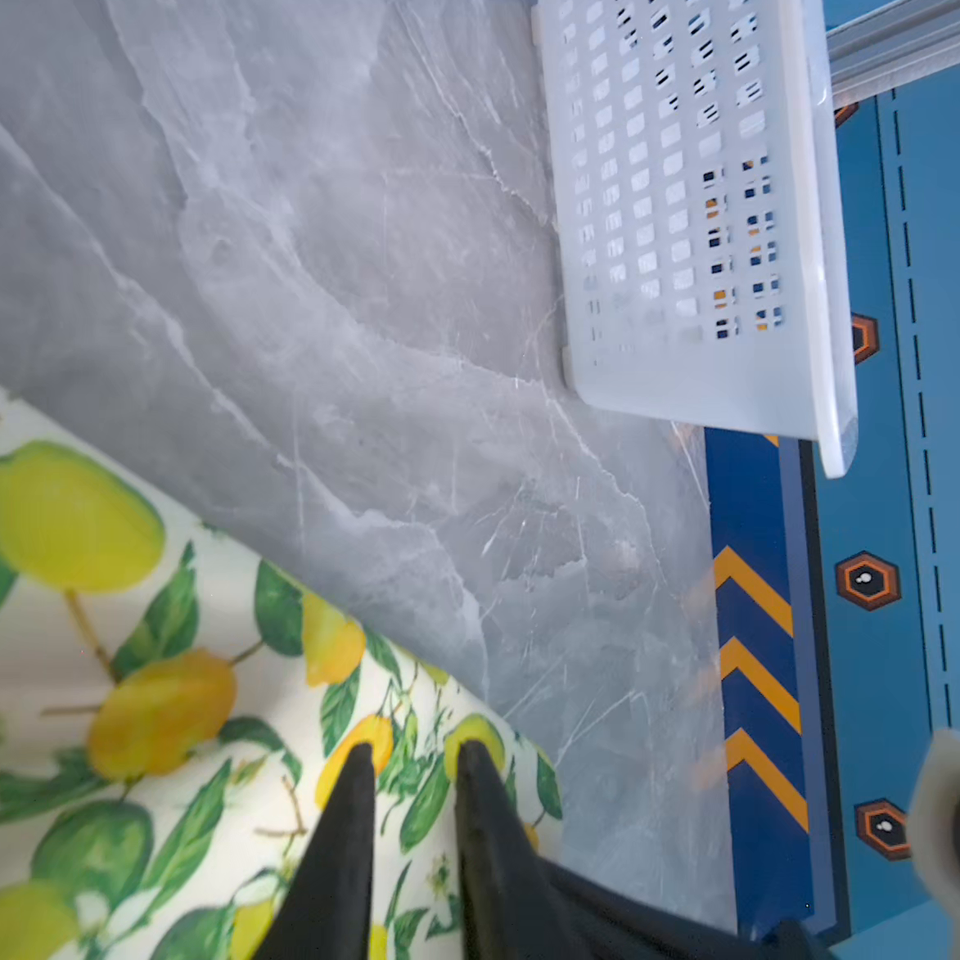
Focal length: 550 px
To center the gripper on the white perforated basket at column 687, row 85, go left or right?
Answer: Should be right.
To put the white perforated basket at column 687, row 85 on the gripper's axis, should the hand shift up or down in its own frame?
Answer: Shift up.
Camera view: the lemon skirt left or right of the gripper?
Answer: Left, as far as I can tell.
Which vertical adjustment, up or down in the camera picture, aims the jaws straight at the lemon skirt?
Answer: Up from the camera's view.
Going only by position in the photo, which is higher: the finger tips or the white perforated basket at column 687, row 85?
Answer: The white perforated basket at column 687, row 85 is higher in the photo.
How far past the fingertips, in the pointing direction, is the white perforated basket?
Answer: Still 7.1 inches.
